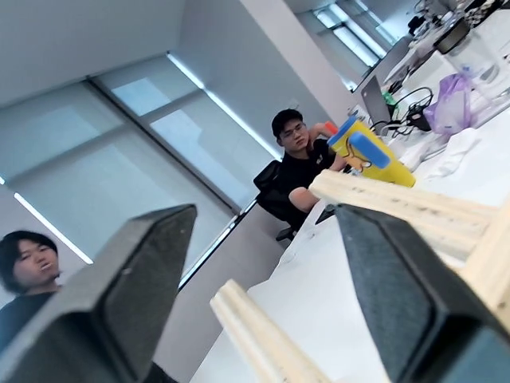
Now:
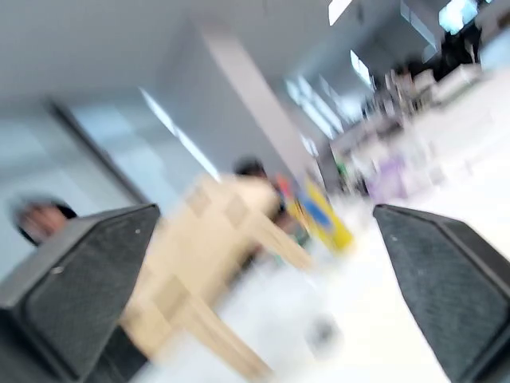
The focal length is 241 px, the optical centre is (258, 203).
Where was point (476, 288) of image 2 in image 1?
on the gripper
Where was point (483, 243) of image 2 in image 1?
on the gripper
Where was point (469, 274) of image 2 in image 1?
on the gripper
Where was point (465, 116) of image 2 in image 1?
out of view
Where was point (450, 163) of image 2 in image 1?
out of view
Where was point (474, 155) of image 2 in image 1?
out of view
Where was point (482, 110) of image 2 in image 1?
out of view
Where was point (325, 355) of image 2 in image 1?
hidden
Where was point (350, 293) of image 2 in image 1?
hidden
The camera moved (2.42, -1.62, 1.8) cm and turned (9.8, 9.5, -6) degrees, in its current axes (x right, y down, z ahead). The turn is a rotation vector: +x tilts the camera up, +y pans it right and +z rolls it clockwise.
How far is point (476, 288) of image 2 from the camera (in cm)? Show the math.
Match in image 1: it moves with the camera, so can't triangulate
Depth by eye ≈ 5.3 cm
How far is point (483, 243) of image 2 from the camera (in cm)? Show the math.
Match in image 1: it moves with the camera, so can't triangulate
Depth by eye ≈ 5.8 cm
